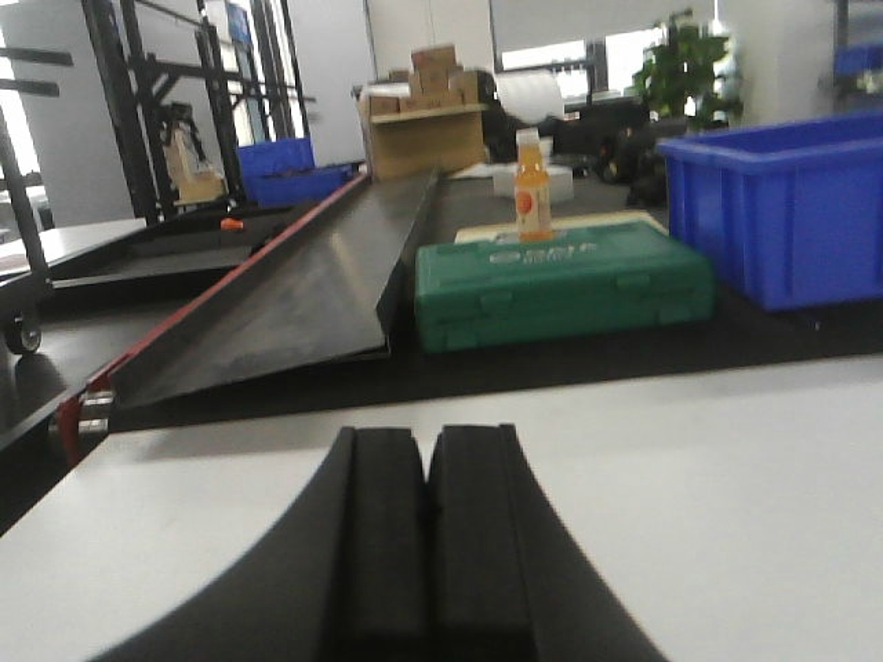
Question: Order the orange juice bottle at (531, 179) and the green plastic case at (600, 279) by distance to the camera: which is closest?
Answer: green plastic case

